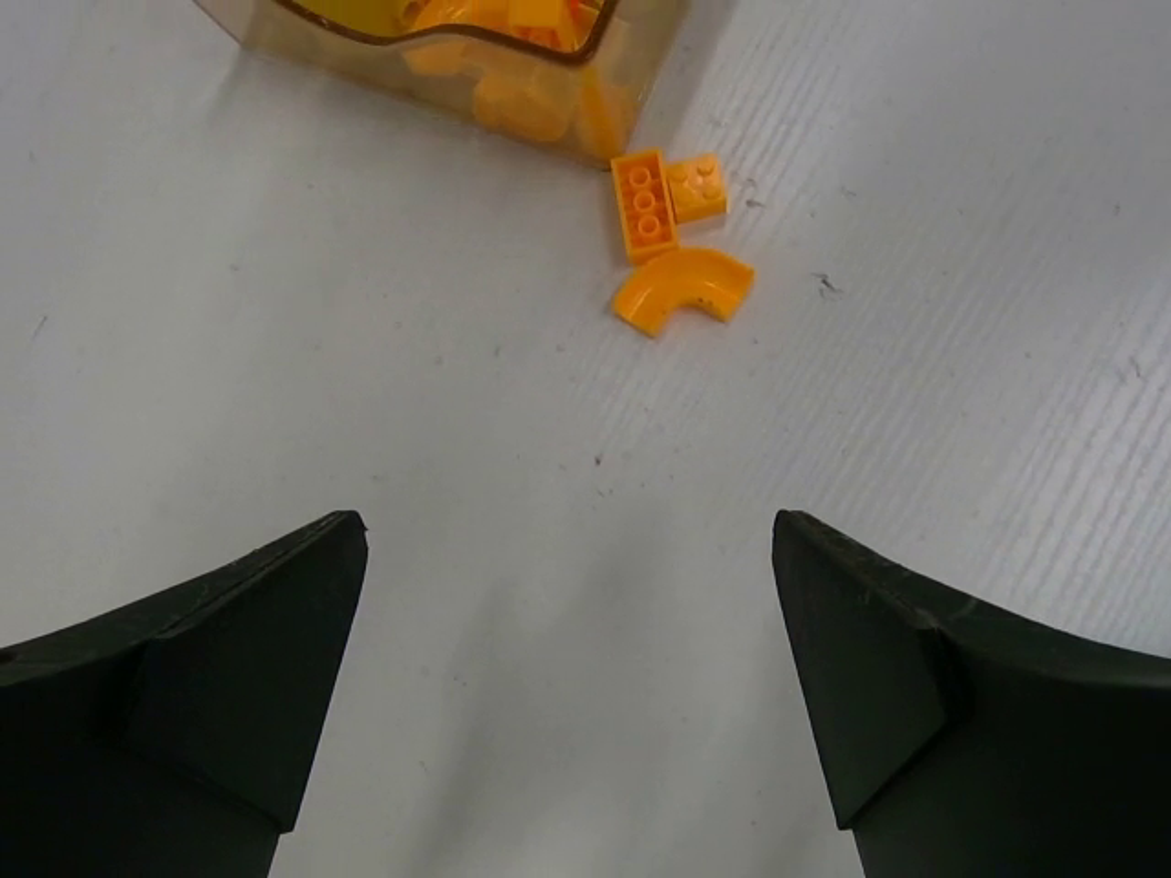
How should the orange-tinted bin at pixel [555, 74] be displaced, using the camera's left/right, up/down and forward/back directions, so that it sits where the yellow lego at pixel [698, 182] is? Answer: Right: 0.041 metres, down: 0.012 metres and forward: 0.041 metres.
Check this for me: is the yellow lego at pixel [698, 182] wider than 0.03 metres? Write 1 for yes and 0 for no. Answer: 0
